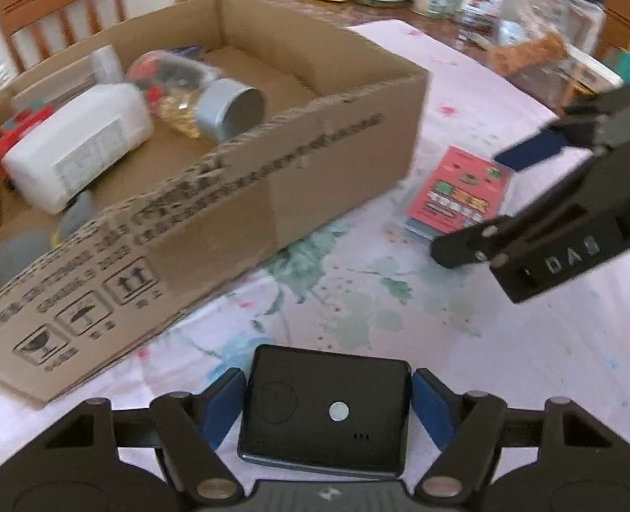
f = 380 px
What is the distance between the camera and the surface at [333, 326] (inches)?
6.9 in
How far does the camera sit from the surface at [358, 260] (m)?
0.195 m
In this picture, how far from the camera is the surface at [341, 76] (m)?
0.224 m
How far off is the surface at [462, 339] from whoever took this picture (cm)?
17.0 cm
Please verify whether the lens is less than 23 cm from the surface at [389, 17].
no
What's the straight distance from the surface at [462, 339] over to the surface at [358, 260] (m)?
0.066 m
